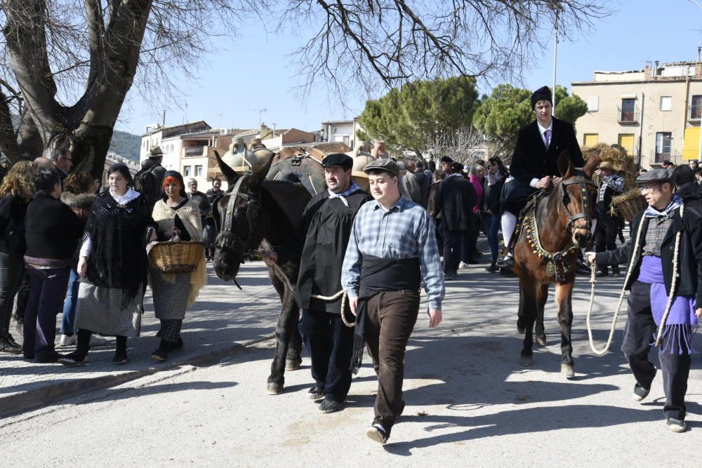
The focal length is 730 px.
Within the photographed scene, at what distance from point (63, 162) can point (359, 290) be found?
5813 millimetres

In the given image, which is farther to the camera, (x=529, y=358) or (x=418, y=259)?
(x=529, y=358)

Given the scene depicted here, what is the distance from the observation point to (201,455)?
193 inches

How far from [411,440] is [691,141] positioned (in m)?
23.7

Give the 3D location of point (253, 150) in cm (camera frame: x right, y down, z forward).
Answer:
(-135, -115, 1006)

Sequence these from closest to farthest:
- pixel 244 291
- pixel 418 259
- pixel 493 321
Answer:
pixel 418 259 < pixel 493 321 < pixel 244 291

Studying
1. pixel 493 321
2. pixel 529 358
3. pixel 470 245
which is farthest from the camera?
pixel 470 245

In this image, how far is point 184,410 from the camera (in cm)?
600

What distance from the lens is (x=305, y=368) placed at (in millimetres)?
7371

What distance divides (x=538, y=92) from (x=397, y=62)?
554 centimetres

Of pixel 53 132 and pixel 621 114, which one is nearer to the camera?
pixel 53 132

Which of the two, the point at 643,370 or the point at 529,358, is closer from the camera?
the point at 643,370

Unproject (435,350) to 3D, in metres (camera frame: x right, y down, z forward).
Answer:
(0.94, 1.29, 8.07)

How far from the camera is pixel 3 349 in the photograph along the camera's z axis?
771 cm

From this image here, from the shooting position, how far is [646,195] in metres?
5.72

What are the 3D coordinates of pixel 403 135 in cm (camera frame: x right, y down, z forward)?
(395, -747, 5497)

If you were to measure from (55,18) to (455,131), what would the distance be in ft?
156

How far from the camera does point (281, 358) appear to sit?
21.1 ft

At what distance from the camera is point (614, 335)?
29.0 feet

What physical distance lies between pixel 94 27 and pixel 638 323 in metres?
8.25

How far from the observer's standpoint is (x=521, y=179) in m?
8.18

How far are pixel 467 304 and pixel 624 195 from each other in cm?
349

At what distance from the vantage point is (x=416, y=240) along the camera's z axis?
5.19m
